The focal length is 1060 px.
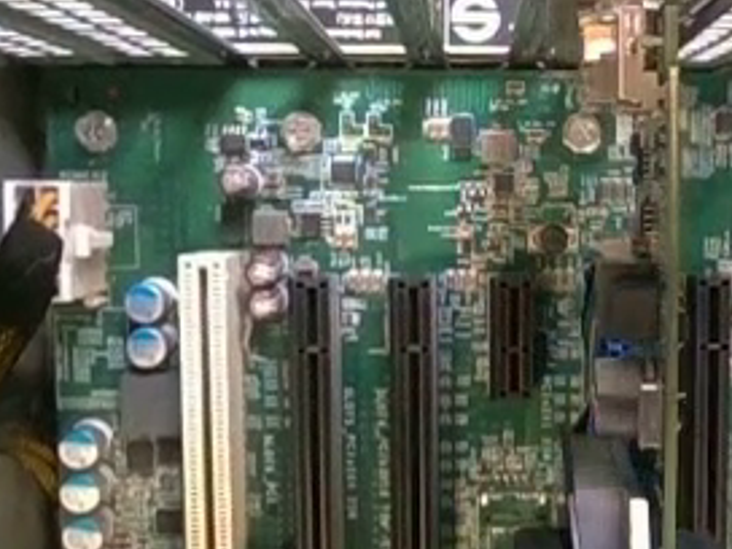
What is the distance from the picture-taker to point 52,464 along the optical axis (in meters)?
0.234

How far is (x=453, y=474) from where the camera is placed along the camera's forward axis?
0.226m

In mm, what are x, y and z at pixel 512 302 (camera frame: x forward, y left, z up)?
(218, -31, -6)

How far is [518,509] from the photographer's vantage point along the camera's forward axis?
0.225 meters

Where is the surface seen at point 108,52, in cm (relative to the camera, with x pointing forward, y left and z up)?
(20.7, 4.7, 4.1)

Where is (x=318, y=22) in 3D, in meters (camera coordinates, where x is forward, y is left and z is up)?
(0.184, 0.007, 0.043)

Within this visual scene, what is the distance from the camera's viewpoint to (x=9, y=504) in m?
0.226

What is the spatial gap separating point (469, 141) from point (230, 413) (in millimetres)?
74

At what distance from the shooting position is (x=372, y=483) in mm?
227

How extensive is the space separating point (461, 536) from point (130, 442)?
7.2 centimetres

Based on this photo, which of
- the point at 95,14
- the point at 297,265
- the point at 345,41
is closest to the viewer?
the point at 95,14

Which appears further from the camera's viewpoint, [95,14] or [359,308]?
[359,308]

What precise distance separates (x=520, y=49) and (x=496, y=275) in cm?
4.7

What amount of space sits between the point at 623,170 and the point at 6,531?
146 millimetres

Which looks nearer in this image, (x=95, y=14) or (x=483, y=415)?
(x=95, y=14)

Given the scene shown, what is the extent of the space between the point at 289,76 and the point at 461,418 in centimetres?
8.0

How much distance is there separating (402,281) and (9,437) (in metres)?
0.082

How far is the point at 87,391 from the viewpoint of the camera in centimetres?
23.1

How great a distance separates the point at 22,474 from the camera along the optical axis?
231 mm

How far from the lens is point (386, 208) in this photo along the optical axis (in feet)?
0.735

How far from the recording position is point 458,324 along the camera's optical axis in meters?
0.224

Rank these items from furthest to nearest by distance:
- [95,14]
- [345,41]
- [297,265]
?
[297,265]
[345,41]
[95,14]

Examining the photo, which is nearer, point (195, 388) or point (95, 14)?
point (95, 14)
